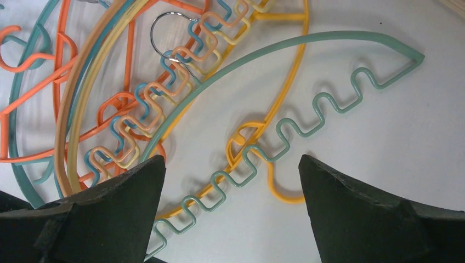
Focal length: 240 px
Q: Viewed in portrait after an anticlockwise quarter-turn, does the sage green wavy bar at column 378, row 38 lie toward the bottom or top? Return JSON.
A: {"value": "top"}
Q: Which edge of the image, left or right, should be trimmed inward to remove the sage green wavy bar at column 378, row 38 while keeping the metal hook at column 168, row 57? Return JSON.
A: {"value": "right"}
